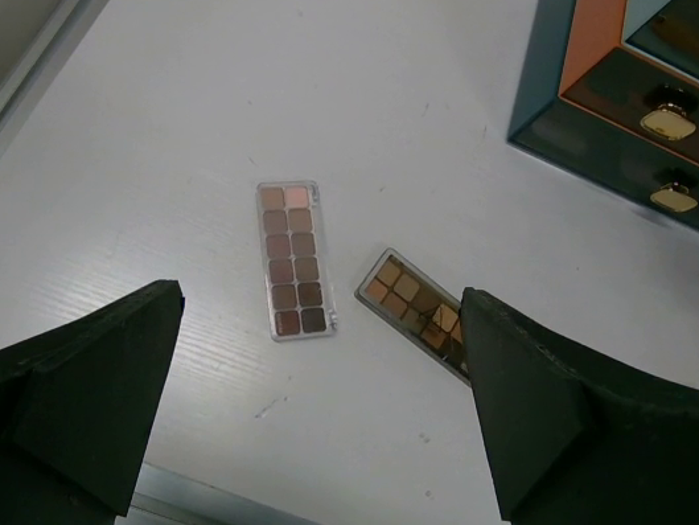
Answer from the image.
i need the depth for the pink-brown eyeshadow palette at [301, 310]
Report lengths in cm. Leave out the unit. 41.2
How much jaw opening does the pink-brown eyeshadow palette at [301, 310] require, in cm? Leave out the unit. 5.0
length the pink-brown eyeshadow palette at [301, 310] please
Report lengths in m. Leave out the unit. 0.130
